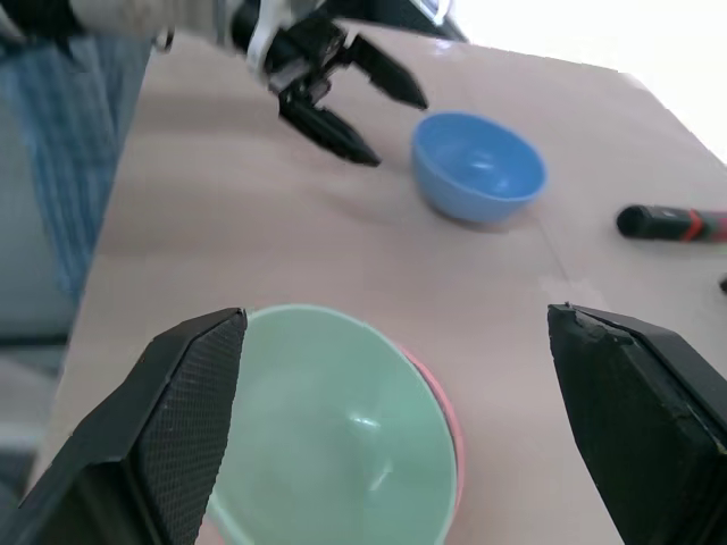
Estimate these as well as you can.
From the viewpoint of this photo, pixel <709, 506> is 5.8 cm away.
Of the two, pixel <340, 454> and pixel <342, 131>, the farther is pixel <342, 131>.
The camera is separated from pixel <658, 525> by 6.4 cm.
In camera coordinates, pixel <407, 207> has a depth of 40.5 cm.
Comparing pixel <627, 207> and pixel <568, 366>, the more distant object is pixel <627, 207>.
